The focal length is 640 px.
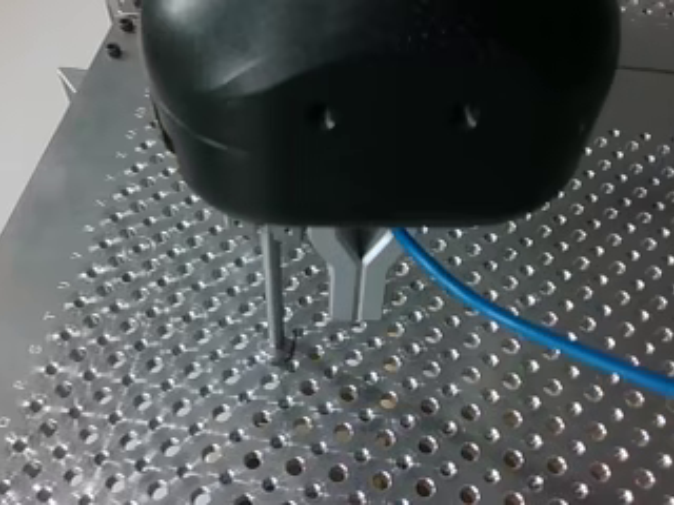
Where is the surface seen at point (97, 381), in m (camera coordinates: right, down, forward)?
(-0.120, 0.065, 0.316)

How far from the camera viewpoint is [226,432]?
30.3cm

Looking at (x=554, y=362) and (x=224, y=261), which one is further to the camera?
(x=224, y=261)

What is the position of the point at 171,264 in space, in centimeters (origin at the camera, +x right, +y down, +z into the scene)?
(-9.3, 0.7, 35.8)

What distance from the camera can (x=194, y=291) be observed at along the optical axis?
0.349 m

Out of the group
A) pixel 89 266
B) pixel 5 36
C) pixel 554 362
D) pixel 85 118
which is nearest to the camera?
pixel 554 362

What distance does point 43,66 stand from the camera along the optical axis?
46.5cm

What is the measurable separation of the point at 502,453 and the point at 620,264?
0.453 feet

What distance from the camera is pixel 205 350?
0.328 metres

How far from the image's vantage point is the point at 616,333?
0.343 meters

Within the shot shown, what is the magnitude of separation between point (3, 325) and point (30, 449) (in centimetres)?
7.3

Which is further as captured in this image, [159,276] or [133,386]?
[159,276]

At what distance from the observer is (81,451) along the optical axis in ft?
0.970

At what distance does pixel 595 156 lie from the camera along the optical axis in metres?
0.419

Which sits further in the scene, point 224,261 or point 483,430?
point 224,261

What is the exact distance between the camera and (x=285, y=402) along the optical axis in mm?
316

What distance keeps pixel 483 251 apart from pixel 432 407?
0.100 metres

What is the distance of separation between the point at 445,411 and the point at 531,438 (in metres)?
0.042

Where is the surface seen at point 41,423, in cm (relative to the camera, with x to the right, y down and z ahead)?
(-14.3, 8.3, 30.2)

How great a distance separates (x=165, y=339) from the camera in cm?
33.1

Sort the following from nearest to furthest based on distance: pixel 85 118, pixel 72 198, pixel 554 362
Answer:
1. pixel 554 362
2. pixel 72 198
3. pixel 85 118

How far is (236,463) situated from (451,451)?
10.1 cm

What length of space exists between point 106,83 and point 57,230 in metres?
0.128
